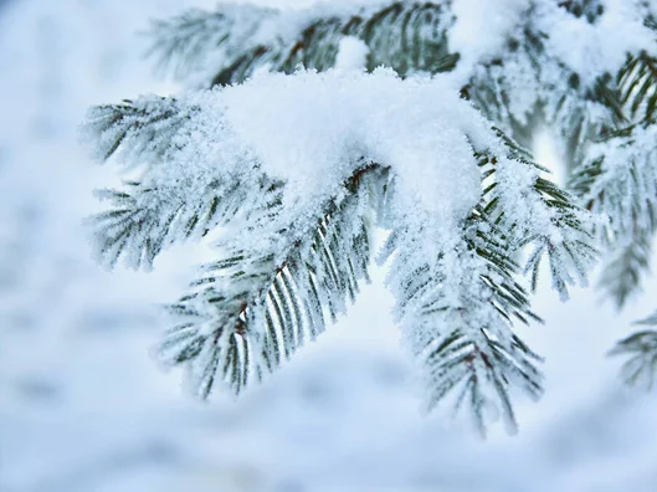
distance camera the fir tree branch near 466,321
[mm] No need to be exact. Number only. 317
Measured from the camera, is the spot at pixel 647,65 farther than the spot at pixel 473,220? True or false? true
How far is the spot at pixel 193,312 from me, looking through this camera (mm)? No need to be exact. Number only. 326
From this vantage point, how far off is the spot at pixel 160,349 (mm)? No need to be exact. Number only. 321
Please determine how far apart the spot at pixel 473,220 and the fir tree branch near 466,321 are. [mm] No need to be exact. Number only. 61
